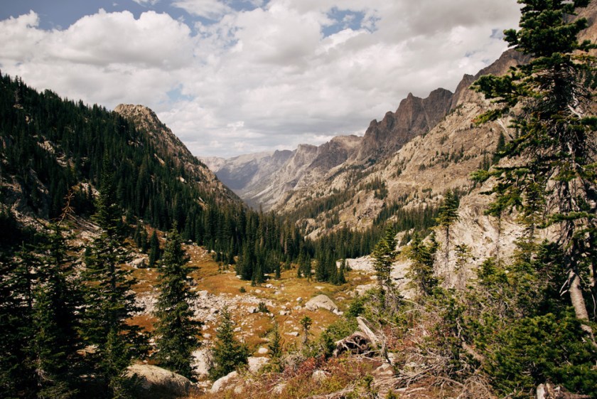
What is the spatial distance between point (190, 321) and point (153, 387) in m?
6.34

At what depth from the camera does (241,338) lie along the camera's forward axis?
4344 centimetres

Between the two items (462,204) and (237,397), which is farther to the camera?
(462,204)

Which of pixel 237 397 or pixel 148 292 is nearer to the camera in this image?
pixel 237 397

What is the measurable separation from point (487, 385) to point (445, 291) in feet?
10.8

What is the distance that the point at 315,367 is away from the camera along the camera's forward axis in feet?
48.4

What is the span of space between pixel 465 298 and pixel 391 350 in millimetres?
4473

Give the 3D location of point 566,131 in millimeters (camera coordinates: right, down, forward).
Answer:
(9290, -2344, 9711)

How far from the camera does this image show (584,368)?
7.00 meters

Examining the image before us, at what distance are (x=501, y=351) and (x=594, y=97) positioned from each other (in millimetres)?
9554

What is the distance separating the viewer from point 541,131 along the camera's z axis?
9.83 meters

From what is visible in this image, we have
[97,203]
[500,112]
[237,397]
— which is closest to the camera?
[500,112]

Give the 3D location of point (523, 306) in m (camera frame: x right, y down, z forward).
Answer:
(8.68, 4.11, 10.79)

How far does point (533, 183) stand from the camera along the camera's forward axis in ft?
32.4

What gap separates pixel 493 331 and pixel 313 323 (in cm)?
4386

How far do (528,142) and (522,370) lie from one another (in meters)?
7.53

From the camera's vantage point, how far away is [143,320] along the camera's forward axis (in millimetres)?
47125

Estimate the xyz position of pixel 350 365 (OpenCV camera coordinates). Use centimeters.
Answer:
(237, 766, 1289)

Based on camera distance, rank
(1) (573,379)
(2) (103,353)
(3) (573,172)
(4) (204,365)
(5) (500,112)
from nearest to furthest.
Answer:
(1) (573,379) → (3) (573,172) → (5) (500,112) → (2) (103,353) → (4) (204,365)

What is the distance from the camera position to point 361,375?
12242 mm

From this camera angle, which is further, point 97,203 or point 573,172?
point 97,203

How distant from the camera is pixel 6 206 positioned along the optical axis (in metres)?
68.2

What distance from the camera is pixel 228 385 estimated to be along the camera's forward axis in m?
19.5
